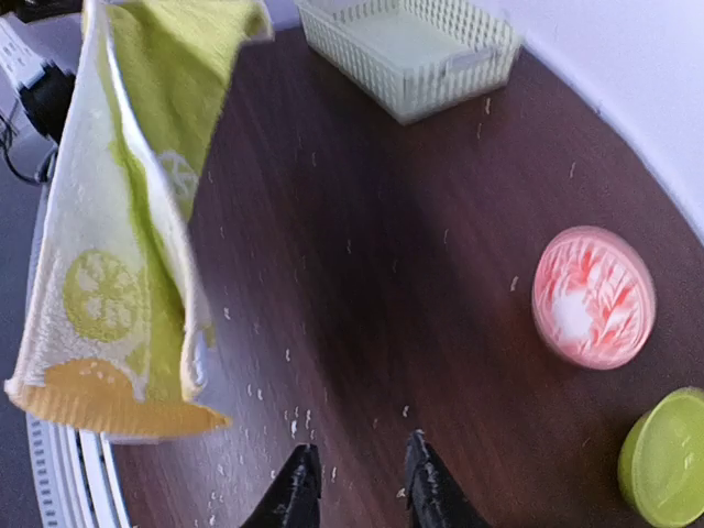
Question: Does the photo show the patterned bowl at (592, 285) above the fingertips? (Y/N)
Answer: Y.

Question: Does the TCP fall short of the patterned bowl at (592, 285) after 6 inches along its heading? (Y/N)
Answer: Y.

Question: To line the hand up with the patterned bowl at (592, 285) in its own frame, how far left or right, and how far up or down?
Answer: Go 8.4 inches right and 2.0 inches down.

